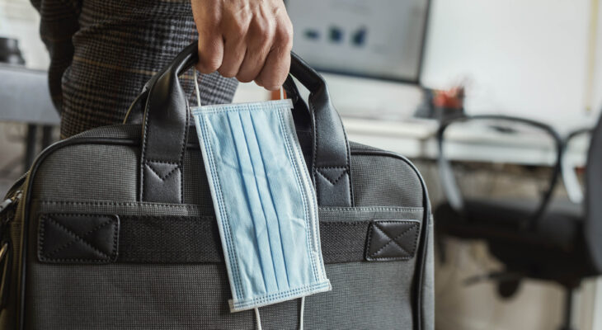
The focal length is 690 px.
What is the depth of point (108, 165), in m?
0.544
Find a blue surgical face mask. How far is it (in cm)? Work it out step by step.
Position in the image: (262, 202)
Edge pixels: (239, 105), (284, 299)
Span in pixels = √((284 - 239)² + (299 - 105)²) = 199 px
Actual span ≈ 17.2 cm
Distance from the camera = focal length · actual span / span in pixels = 690 · 17.2 / 199 = 59.6 cm
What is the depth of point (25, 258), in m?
0.523
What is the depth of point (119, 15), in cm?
66.9
